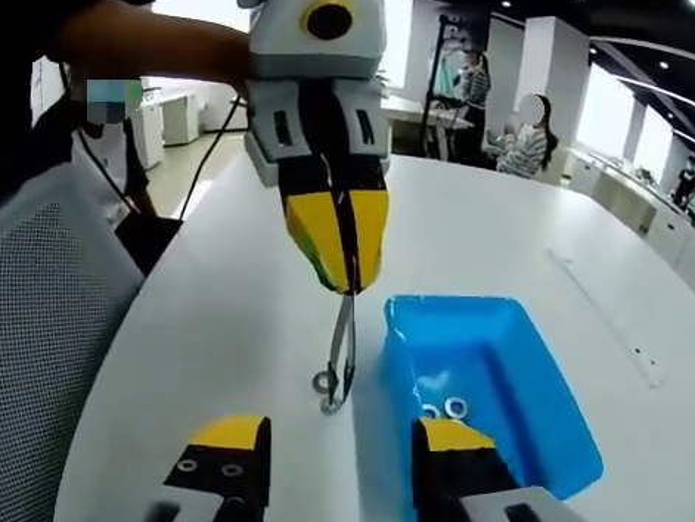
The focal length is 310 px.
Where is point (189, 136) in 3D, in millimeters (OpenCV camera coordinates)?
(-2028, -1649, 3454)

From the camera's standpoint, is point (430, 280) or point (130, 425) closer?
point (130, 425)

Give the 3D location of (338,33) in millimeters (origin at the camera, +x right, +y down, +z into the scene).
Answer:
(-4, -122, 134)

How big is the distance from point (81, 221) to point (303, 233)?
252 millimetres

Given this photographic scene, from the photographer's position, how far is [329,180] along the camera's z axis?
0.496 ft

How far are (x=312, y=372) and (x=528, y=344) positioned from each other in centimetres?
17.4

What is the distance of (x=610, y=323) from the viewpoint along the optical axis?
1.003 ft

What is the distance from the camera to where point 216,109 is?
12.492 ft

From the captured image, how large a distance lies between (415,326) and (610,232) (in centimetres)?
75.8

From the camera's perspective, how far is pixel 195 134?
3678mm

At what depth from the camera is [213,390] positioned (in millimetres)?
199

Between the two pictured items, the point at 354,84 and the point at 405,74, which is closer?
the point at 354,84

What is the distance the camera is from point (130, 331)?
0.750 ft

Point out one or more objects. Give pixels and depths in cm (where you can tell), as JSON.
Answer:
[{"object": "container", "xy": [520, 392], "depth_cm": 20.7}, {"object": "tweezers", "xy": [340, 350]}]

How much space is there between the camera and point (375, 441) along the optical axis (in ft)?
0.597

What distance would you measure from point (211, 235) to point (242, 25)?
4.206 metres

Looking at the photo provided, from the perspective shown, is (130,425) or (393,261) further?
(393,261)

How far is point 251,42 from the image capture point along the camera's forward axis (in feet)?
0.439
